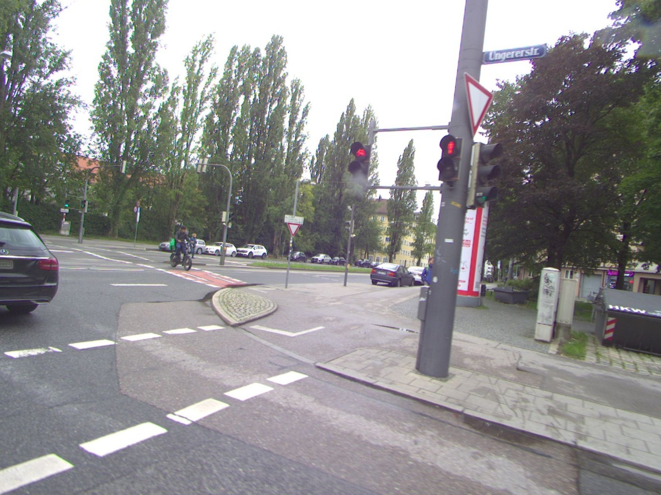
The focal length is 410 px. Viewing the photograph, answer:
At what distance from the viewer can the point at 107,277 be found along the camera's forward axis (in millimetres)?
11728

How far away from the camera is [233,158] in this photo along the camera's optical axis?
171 ft

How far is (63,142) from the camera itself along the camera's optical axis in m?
38.4

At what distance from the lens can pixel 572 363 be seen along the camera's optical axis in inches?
292

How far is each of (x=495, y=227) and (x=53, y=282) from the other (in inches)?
809

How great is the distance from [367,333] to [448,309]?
8.70ft

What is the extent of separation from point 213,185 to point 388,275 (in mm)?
36065

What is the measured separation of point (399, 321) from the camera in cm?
994

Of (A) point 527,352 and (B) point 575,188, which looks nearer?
(A) point 527,352

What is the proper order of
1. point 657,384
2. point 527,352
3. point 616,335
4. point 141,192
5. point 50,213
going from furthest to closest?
point 141,192
point 50,213
point 616,335
point 527,352
point 657,384

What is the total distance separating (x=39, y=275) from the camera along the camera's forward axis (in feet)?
17.7

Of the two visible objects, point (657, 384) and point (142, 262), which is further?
point (142, 262)

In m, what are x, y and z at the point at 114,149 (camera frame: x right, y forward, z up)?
(-20.07, 38.34, 8.78)

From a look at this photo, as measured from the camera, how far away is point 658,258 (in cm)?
2326

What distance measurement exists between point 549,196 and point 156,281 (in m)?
14.8

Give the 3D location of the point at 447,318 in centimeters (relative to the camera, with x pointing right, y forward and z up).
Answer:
(162, 563, -95)

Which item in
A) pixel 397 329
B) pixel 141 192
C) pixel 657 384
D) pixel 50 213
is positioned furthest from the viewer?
pixel 141 192

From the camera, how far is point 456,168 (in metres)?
5.39

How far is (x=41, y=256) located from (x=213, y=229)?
5245 centimetres

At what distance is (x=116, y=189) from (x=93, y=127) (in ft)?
20.4

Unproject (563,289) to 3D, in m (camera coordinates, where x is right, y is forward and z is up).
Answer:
(5.63, 9.75, -0.97)

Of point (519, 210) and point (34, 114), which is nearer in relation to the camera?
point (519, 210)

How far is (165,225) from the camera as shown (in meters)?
48.2
